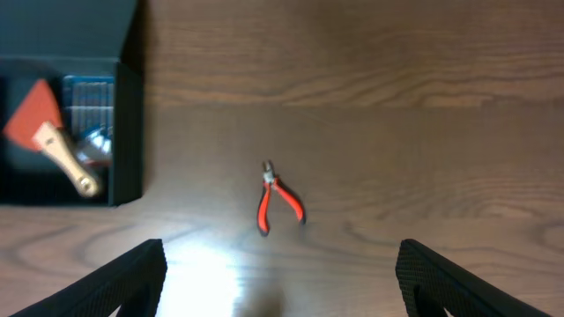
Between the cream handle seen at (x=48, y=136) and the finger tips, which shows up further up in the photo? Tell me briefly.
In the photo, the cream handle seen at (x=48, y=136) appears further up.
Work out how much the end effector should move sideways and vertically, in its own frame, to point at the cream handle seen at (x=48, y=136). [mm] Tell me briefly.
Move the gripper 318mm left and 64mm down.
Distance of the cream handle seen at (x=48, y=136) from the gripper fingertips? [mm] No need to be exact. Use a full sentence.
Measured at the fingertips, my distance to the cream handle is 435mm.
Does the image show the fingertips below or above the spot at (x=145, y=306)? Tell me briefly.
In the image, the fingertips are above the spot at (x=145, y=306).
